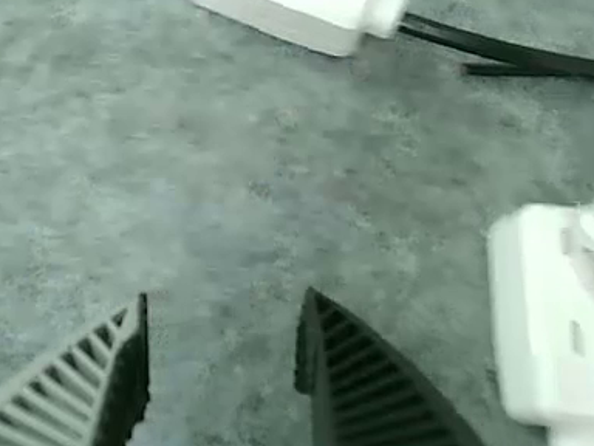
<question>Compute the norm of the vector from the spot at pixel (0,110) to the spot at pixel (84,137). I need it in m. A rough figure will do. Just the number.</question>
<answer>0.02</answer>
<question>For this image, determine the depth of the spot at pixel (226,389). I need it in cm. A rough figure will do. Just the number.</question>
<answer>16</answer>
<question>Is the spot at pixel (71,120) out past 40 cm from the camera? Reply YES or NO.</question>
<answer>NO.</answer>
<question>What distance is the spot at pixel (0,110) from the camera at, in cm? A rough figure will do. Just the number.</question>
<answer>17</answer>
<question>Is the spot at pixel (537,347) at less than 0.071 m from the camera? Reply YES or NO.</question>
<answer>NO.</answer>
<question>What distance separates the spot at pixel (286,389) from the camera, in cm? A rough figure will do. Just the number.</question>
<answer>16</answer>
